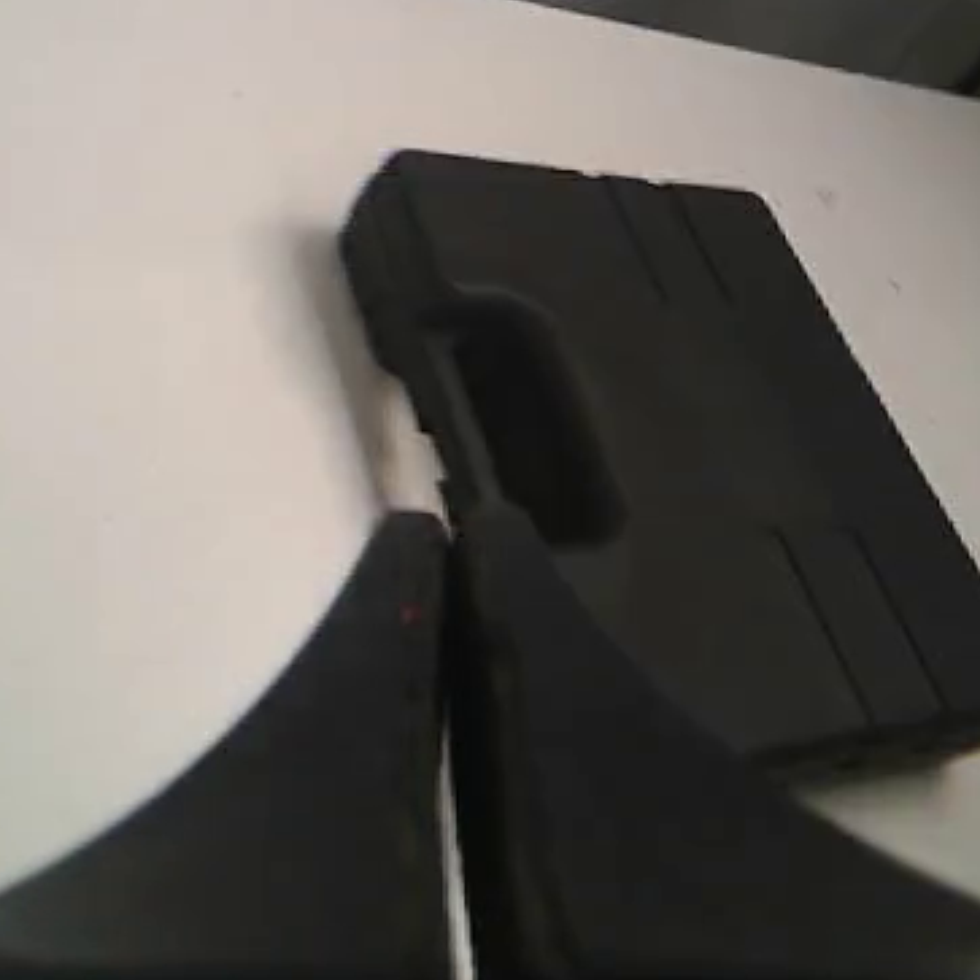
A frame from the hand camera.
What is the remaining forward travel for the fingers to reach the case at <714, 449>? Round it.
36 centimetres
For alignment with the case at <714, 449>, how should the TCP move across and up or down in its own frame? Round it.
10 centimetres to the right; 16 centimetres down
